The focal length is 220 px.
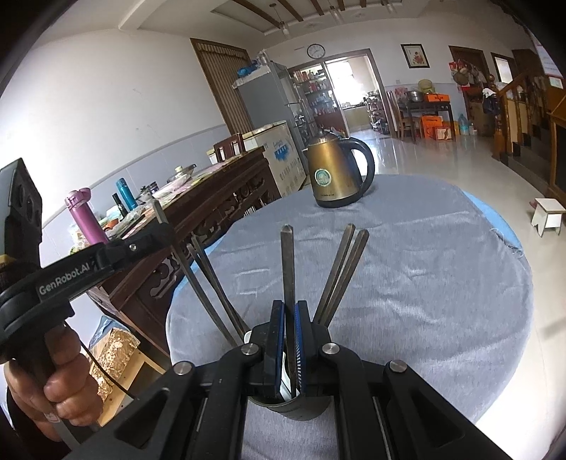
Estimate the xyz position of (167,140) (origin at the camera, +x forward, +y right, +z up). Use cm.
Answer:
(155.4, -106.6, 97.9)

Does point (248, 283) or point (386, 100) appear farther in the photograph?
point (386, 100)

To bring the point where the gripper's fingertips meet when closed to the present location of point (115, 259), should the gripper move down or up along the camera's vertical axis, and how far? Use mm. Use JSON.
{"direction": "up", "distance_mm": 31}

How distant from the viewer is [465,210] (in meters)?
0.397

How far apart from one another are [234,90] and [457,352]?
3.430 m

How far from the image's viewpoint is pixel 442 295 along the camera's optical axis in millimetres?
274

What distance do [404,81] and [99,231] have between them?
490.9cm

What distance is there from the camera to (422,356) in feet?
0.715

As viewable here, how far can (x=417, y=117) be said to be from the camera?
116.83 inches

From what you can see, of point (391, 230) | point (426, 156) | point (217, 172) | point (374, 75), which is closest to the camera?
point (391, 230)

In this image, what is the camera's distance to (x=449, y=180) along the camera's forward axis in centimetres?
164.5

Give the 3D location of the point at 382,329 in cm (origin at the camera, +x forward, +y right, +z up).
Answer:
(27.8, 13.8, -11.6)

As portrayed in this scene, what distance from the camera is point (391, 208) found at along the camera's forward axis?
1.703 feet

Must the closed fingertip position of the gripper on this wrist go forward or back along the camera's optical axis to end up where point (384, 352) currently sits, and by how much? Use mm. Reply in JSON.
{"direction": "forward", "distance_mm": 119}

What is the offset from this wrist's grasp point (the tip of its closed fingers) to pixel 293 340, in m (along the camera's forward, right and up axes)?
(-0.016, 0.002, -0.013)

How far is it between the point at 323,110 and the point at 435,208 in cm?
436.6

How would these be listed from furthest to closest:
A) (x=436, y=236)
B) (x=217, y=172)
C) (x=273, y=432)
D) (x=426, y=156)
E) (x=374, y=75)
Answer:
1. (x=374, y=75)
2. (x=426, y=156)
3. (x=217, y=172)
4. (x=436, y=236)
5. (x=273, y=432)

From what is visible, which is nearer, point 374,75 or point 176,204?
point 176,204

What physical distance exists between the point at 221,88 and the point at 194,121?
0.865 metres

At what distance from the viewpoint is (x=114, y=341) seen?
0.750 meters

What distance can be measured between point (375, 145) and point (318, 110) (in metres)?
1.444

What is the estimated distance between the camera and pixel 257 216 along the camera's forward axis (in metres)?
0.776

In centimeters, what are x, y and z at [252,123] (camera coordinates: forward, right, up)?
(278.8, -50.4, 185.2)

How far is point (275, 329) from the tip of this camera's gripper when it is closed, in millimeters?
39

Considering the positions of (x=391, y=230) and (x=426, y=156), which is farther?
(x=426, y=156)

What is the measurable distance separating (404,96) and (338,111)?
144.4cm

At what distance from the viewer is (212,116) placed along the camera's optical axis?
2.075 metres
